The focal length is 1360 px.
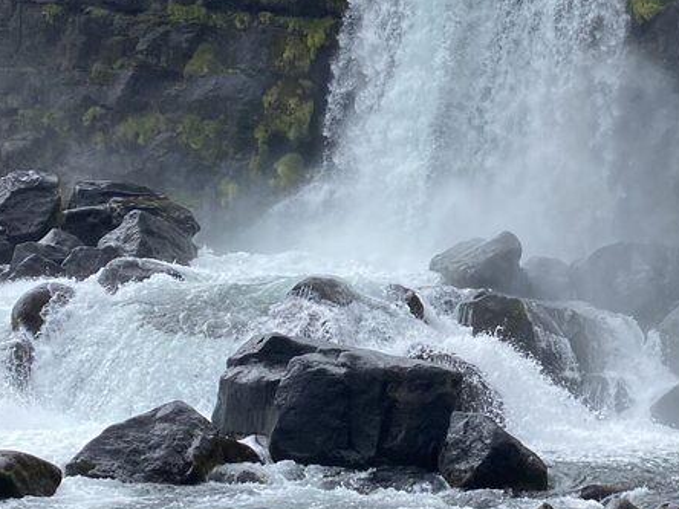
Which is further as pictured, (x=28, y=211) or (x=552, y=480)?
(x=28, y=211)

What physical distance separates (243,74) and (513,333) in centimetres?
2594

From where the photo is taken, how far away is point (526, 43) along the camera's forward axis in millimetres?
46046

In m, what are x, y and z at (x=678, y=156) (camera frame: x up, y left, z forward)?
(3.05, -10.55, 41.58)

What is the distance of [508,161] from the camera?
45.7m

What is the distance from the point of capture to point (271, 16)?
176ft

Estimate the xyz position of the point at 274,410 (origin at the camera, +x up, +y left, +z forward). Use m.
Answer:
(-2.70, 1.10, 24.03)

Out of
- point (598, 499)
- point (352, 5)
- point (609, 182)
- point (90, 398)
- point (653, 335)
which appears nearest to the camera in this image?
point (598, 499)

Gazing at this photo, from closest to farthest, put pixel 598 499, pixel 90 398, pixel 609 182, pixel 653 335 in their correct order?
pixel 598 499 → pixel 90 398 → pixel 653 335 → pixel 609 182

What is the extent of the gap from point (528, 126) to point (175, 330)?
19451mm

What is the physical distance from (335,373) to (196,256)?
1751 centimetres

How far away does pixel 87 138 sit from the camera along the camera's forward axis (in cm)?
5475

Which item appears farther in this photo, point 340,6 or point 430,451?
point 340,6

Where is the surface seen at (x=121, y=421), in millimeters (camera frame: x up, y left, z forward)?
(-2978, 3863, 25166)

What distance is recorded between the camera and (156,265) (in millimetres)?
34219

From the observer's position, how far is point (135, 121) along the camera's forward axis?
5440 cm

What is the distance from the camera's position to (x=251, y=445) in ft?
80.0

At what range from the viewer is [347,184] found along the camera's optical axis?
4920cm

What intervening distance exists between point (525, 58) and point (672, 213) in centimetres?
834

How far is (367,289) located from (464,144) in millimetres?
16473

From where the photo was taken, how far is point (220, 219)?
51.9 meters

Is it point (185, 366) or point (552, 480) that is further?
point (185, 366)

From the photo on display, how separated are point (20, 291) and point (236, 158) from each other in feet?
62.7
